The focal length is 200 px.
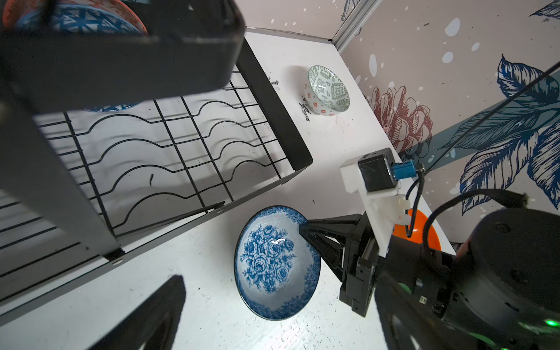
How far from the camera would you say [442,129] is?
55.3 centimetres

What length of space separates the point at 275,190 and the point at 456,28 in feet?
1.915

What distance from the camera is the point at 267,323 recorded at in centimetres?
25.7

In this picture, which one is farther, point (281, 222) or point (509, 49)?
point (509, 49)

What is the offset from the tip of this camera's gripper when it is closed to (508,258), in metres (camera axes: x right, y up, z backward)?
(0.135, 0.003, -0.020)

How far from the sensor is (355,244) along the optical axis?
0.201 m

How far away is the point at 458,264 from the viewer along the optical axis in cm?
14.7

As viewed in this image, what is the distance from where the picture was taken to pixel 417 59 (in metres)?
0.556

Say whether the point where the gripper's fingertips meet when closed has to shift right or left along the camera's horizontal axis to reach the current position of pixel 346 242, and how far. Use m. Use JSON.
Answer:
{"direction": "right", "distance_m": 0.072}

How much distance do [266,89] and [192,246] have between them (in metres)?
0.250

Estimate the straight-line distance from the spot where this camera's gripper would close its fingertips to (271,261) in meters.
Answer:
0.182

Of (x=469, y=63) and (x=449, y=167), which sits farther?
(x=449, y=167)

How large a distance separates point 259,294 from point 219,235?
88 mm

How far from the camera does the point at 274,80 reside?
1.469 ft

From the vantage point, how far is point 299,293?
0.839 feet

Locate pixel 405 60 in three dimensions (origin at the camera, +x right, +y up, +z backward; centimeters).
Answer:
(37.3, 30.3, -58.0)

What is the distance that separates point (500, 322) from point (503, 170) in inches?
21.60

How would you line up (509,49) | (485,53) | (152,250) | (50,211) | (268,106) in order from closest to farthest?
(50,211)
(152,250)
(268,106)
(509,49)
(485,53)

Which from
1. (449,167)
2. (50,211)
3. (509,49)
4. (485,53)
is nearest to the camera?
(50,211)

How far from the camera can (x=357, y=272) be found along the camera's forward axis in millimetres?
182

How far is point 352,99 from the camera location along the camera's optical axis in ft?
1.916

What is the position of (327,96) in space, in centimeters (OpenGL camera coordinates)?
(12.3, 17.3, -49.3)

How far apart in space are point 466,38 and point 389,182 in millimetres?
556

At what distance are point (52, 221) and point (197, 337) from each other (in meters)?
0.216

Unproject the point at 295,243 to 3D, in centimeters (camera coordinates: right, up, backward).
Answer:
(2.3, -9.5, -27.5)

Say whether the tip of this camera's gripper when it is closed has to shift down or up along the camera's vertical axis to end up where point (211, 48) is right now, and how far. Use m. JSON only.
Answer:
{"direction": "up", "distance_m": 0.079}
